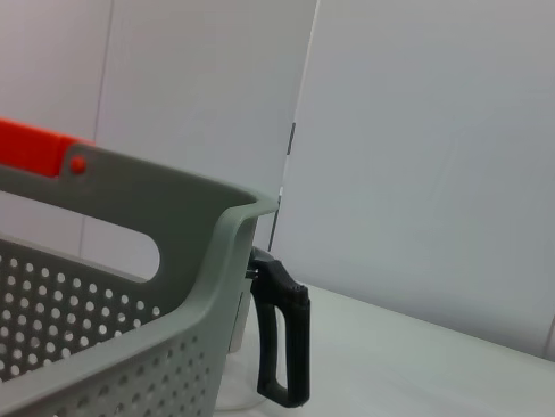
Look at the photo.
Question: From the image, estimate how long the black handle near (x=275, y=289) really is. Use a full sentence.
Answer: Taking its longest dimension, the black handle near (x=275, y=289) measures about 111 mm.

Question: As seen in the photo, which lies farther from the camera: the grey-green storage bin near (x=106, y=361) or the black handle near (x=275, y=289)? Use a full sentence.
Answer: Between the grey-green storage bin near (x=106, y=361) and the black handle near (x=275, y=289), the one lying at greater depth is the black handle.

